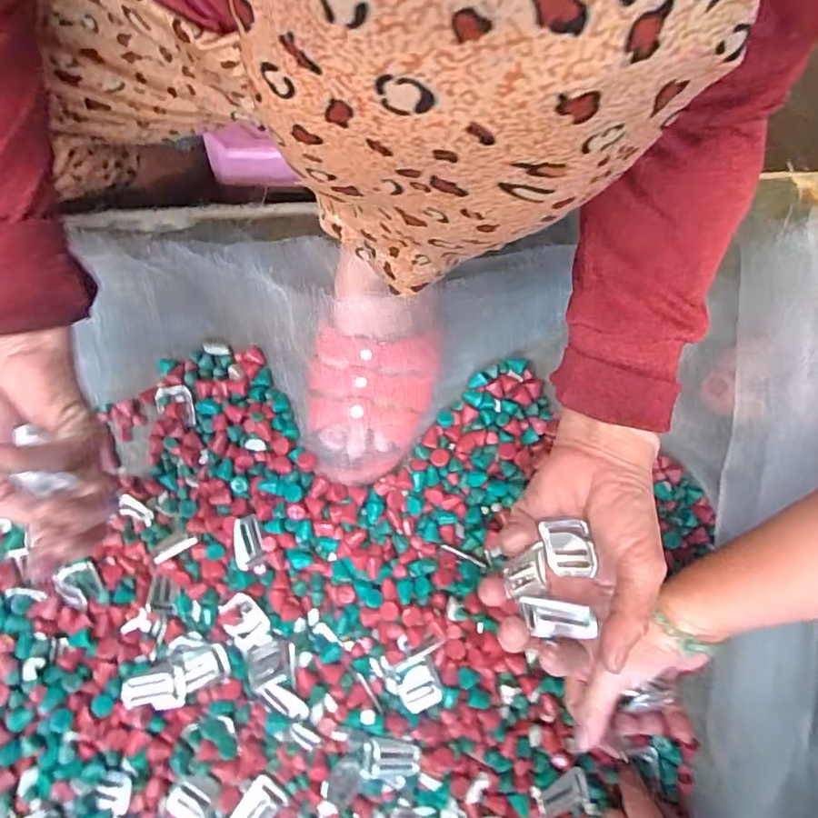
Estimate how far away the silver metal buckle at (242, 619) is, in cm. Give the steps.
Opposite edges: (231, 598), (263, 644)
Actual size: about 4.4 cm
Apparent size = sqrt((263 - 231)^2 + (644 - 598)^2) = 56 px
Focal length: about 560 px
Distance from the camera = focal length * actual size / apparent size = 560 * 4.4 / 56 = 44.0 cm
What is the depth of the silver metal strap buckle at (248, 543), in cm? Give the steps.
Opposite edges: (245, 516), (251, 571)
Actual size: about 4.3 cm
Apparent size = sqrt((251 - 245)^2 + (571 - 516)^2) = 55 px
Distance from the camera = focal length * actual size / apparent size = 560 * 4.3 / 55 = 43.8 cm
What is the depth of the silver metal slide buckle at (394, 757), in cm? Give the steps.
Opposite edges: (361, 760), (420, 760)
Actual size: about 4.2 cm
Apparent size = 420 - 361 = 59 px
Distance from the camera = focal length * actual size / apparent size = 560 * 4.2 / 59 = 39.9 cm
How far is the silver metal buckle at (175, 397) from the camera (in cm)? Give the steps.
Opposite edges: (186, 386), (186, 425)
Actual size: about 3.2 cm
Apparent size = 425 - 386 = 39 px
Distance from the camera = focal length * actual size / apparent size = 560 * 3.2 / 39 = 45.9 cm
